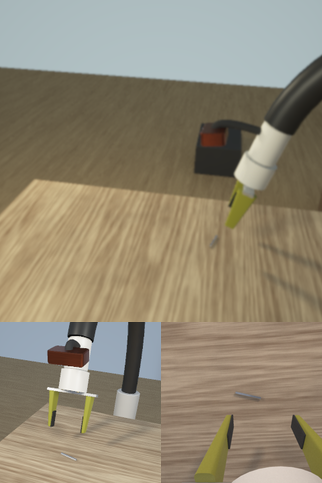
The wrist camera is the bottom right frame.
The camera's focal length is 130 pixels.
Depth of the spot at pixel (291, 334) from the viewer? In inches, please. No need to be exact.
Somewhere near 7 in.
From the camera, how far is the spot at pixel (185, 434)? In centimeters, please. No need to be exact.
I'd estimate 22 cm.
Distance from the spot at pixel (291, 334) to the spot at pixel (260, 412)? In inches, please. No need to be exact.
I get 5 in.
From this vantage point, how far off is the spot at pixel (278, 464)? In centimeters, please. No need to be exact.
Its depth is about 21 cm.
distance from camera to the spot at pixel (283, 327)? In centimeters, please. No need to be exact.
Roughly 18 cm from the viewpoint.
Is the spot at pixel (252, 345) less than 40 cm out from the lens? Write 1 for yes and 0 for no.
1
